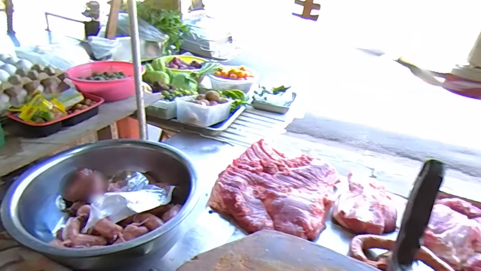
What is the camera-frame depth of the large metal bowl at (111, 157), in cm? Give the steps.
Edge pixels: (1, 201), (198, 201)
Actual size across the view ~ 44.8 cm
Size in pixels = 198 - 1 = 197 px
Focal length ~ 310 px
Depth = focal length * actual size / size in pixels = 310 * 44.8 / 197 = 70.5 cm
